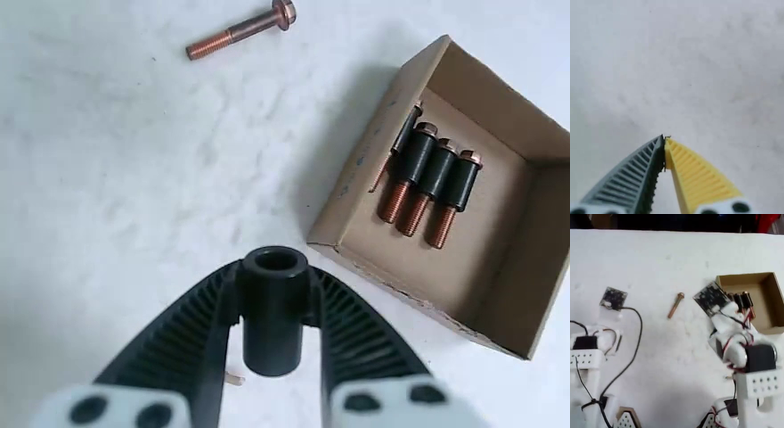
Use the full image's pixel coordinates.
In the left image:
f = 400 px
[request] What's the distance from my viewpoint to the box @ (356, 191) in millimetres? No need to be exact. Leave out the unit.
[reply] 236
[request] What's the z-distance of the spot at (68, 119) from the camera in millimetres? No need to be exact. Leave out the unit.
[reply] 236
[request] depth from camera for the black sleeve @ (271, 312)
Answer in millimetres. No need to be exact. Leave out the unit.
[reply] 120
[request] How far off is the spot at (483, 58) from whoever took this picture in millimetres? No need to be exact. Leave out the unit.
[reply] 313
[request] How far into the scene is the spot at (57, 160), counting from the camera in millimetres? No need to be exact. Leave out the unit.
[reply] 233
